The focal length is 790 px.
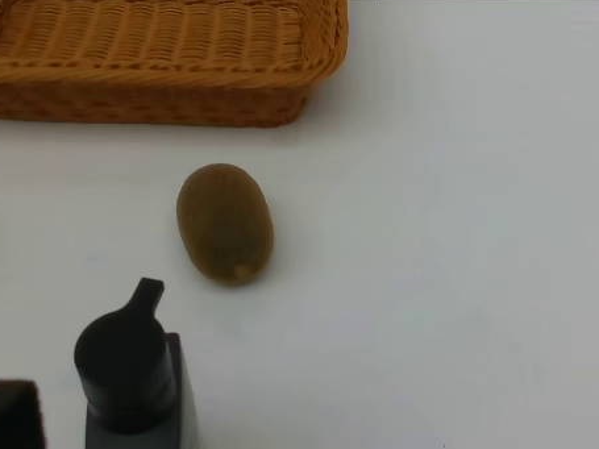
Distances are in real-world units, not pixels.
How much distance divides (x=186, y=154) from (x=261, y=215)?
0.374ft

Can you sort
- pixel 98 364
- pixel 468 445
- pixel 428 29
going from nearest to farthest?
pixel 98 364 → pixel 468 445 → pixel 428 29

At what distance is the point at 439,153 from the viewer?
542 mm

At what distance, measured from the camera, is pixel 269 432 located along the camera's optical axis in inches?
15.84

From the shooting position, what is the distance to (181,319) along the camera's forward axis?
17.79 inches

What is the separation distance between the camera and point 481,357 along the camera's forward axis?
1.408 feet

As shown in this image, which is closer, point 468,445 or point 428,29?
point 468,445

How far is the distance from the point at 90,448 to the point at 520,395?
0.229 metres

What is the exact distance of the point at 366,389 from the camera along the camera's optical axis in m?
0.418

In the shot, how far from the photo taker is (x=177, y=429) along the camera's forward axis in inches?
11.36

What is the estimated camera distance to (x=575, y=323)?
1.452ft

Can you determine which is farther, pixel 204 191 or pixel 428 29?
pixel 428 29

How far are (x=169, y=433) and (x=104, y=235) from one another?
234mm

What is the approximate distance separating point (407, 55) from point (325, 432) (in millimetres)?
331

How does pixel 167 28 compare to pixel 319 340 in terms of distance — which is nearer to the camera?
pixel 319 340

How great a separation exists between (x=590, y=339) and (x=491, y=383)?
64 mm

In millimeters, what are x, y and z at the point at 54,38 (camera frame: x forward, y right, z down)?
(636, -194, -147)

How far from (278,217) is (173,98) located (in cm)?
10.9

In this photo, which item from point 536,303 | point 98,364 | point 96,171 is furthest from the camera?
point 96,171

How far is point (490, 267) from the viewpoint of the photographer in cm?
47.2

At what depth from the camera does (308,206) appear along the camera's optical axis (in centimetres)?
51.1

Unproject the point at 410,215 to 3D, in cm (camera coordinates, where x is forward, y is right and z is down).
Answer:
(50.3, 7.0, -0.6)

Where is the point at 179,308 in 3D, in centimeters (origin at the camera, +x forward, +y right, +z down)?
(45.7, -6.9, 4.8)
